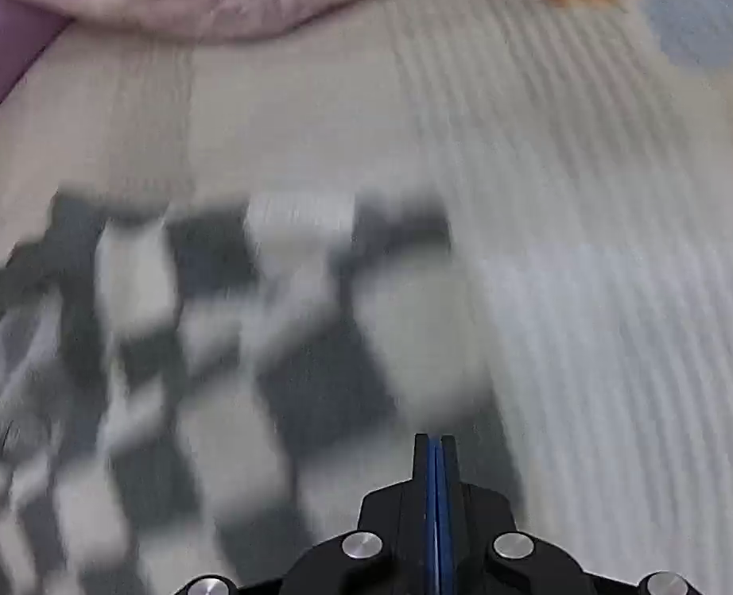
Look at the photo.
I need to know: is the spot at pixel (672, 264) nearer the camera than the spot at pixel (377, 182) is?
Yes.
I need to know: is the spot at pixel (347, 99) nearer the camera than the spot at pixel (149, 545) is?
No.
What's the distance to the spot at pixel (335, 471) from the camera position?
16.4 centimetres.
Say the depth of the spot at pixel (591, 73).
17.6 centimetres.
